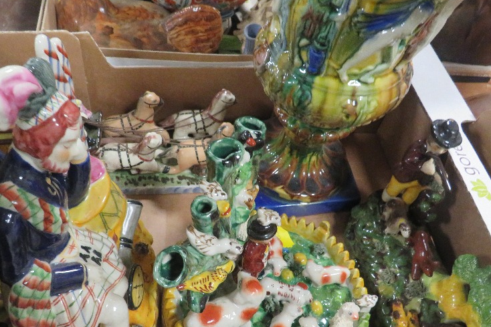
(1) Range to the ceramic horse figure at (200, 118)? Answer in a sentence.
Solution: I'd estimate 77.8cm.
